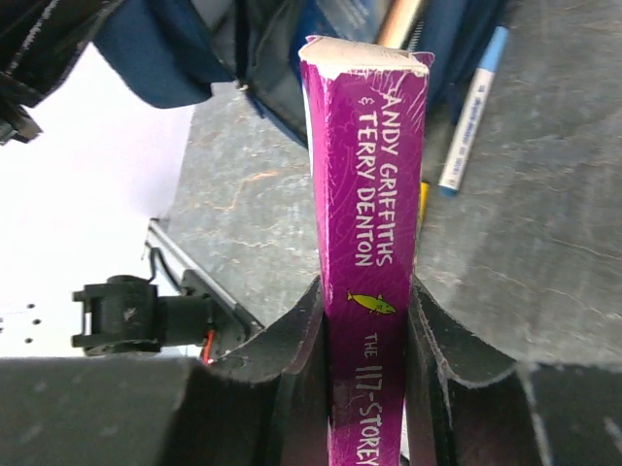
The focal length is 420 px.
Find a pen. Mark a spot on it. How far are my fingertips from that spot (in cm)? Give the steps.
Where the fingertips would meet: pixel (368, 281), depth ≈ 15.0 cm
Pen: pixel (485, 73), depth ≈ 29.4 cm
Ahead = object depth - fingertip depth = 29.4 - 15.0 = 14.4 cm
Right of the fingertips ≈ 8.1 cm
Down from the fingertips ≈ -13.0 cm
Distance = √(ahead² + right² + down²) = √(14.4² + 8.1² + (-13.0)²) = 21.0 cm
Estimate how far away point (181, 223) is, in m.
0.667
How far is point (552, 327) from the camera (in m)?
0.252
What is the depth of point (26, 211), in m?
0.639
